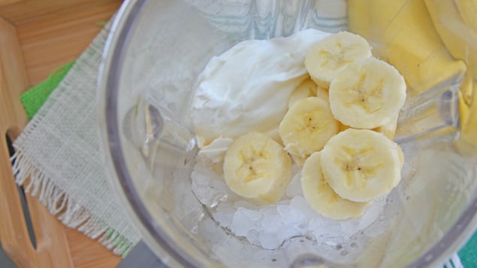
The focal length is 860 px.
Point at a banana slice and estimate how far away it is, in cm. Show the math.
Location: (361, 164)
Edge pixels: (321, 158), (400, 170)
Size in pixels = √((400 - 321)² + (170 - 158)²) = 80 px
Actual size ≈ 3.1 cm
Depth = focal length · actual size / size in pixels = 860 · 3.1 / 80 = 33.3 cm
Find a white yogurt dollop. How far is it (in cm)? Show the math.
Location: (248, 88)
Edge pixels: (197, 138), (317, 30)
Size in pixels = √((317 - 197)² + (138 - 30)²) = 161 px
Actual size ≈ 6.7 cm
Depth = focal length · actual size / size in pixels = 860 · 6.7 / 161 = 35.8 cm
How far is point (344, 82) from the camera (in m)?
0.34
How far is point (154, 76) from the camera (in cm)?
34.7
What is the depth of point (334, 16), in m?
0.39
